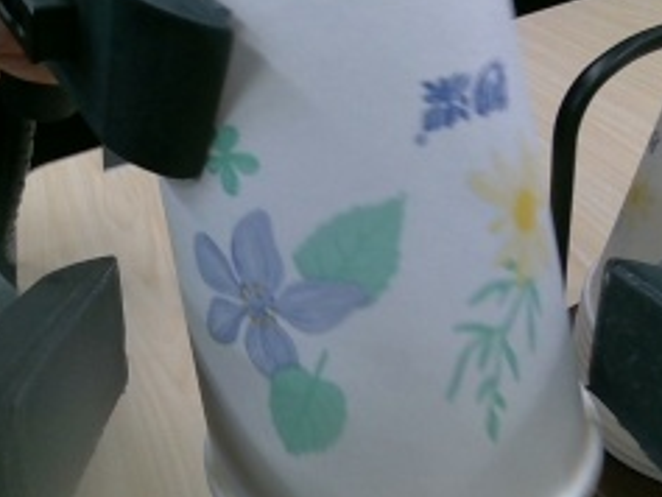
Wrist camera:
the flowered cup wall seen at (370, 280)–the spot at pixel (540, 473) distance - 33 mm
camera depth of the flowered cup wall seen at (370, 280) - 64 mm
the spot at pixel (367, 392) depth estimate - 67 mm
